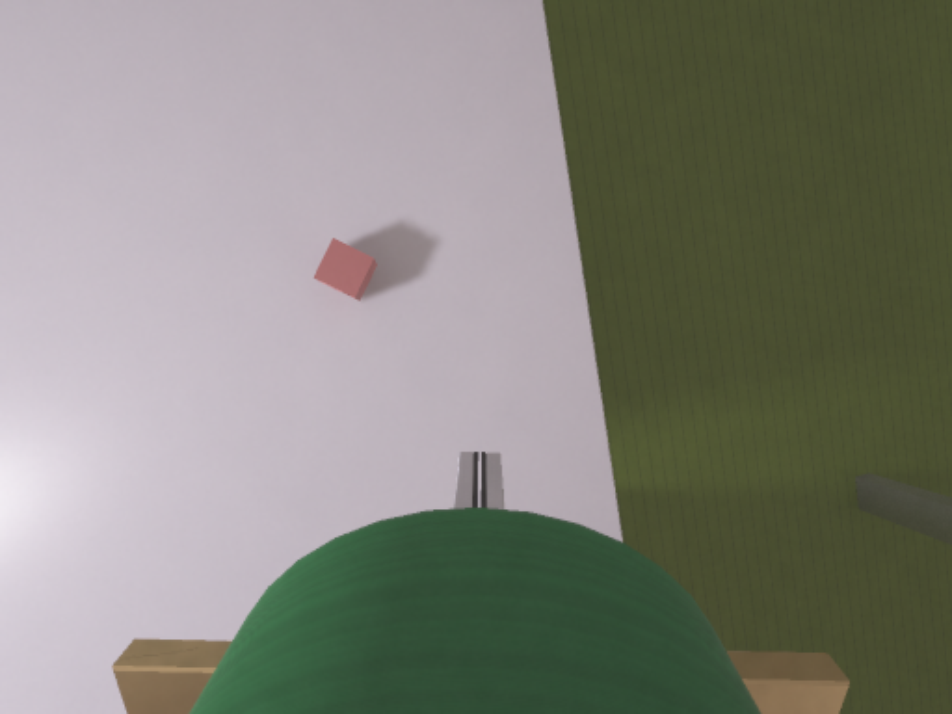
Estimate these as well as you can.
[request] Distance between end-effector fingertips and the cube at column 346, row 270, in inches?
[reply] 8.8 inches
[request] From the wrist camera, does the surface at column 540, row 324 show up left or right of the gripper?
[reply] Right
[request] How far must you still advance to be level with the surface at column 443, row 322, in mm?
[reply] 228 millimeters
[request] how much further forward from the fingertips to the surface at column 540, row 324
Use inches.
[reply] 9.5 inches
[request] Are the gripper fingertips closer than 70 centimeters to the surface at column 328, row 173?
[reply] Yes
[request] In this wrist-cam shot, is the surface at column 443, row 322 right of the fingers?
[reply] No
